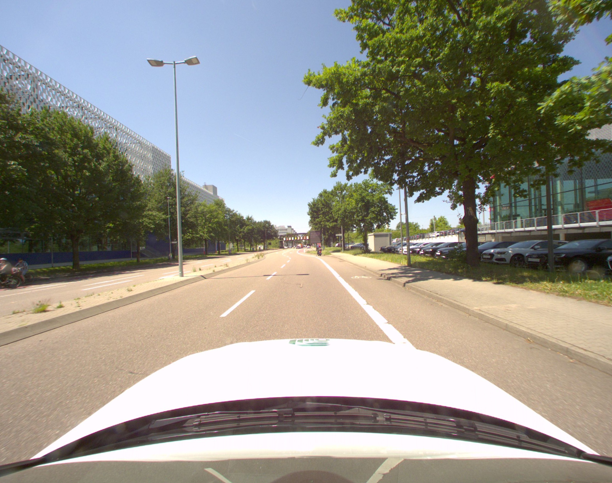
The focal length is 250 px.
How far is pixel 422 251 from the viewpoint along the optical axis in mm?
20924

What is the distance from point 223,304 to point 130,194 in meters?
31.3

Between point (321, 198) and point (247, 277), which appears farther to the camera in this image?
point (321, 198)

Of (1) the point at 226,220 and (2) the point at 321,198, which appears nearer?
(2) the point at 321,198

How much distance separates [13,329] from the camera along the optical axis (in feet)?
14.4

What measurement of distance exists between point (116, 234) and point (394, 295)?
43.2 meters

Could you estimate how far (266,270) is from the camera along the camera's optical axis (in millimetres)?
15717

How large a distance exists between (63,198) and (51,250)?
566 inches

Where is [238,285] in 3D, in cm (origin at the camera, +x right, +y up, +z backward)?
(-264, -171, -982)

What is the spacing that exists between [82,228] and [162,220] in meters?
18.3

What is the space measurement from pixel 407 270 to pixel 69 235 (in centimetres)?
3440

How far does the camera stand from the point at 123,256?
54.2m

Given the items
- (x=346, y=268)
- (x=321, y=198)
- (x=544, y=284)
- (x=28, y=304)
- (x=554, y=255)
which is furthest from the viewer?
(x=321, y=198)

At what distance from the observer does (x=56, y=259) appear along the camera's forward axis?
1569 inches

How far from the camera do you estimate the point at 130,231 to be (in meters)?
33.4

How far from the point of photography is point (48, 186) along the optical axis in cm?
2319

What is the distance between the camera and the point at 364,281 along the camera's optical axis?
10338 millimetres

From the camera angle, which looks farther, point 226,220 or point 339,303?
point 226,220

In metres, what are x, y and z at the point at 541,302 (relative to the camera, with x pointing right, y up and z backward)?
(4.99, -1.28, -5.33)

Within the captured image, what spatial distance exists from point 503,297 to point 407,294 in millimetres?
2259

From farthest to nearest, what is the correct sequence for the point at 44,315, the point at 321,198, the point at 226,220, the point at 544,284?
the point at 226,220 > the point at 321,198 > the point at 544,284 > the point at 44,315

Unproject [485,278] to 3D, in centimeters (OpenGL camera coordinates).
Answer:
(596, -123, -834)

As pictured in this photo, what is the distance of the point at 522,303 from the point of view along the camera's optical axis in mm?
5336
